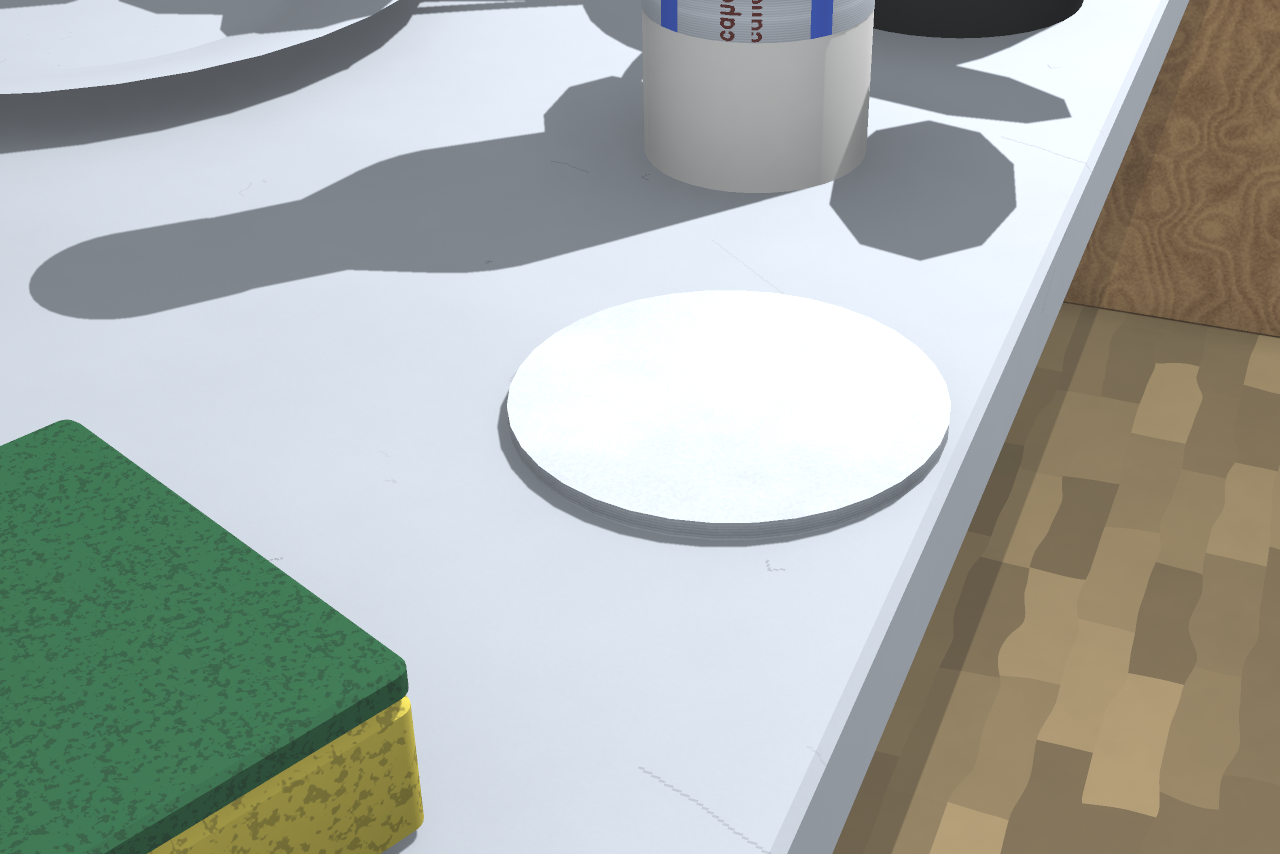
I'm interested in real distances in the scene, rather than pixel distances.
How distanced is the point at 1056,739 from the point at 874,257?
37.20 inches

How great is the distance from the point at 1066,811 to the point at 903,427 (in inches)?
37.48

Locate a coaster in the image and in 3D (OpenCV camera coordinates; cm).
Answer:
(728, 415), at (1.8, -0.2, 35.1)

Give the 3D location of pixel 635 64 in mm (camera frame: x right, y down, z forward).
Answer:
(-1, -109, 526)

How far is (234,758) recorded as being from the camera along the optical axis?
0.750 ft

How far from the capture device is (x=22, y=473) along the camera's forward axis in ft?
0.940

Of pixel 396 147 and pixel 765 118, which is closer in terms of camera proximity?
pixel 765 118

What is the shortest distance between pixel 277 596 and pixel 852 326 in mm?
165

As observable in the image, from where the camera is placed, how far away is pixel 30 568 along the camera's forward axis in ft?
0.868

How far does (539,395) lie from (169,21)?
0.264 m

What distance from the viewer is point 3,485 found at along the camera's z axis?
28.4cm

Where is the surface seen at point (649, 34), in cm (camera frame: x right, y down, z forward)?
(0.2, -10.0, 44.6)

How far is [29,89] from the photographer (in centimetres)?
47.4

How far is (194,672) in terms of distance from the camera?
0.799 ft

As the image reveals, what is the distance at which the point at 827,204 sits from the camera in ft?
1.449

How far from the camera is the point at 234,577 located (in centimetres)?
26.2

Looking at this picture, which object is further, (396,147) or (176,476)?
(396,147)

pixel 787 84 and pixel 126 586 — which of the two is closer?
pixel 126 586
